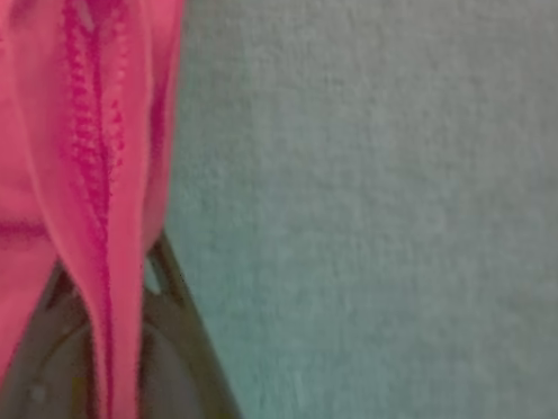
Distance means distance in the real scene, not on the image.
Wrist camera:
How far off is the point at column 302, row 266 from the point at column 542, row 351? 6.8 cm.
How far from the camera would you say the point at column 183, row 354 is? 7.1 cm.
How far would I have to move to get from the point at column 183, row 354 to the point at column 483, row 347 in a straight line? 11.4 cm.
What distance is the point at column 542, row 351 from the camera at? 17.0 cm.
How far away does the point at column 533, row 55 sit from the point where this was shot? 18.6 cm.
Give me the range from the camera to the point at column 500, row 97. 17.9 cm.
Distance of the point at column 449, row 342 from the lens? 16.2 cm.
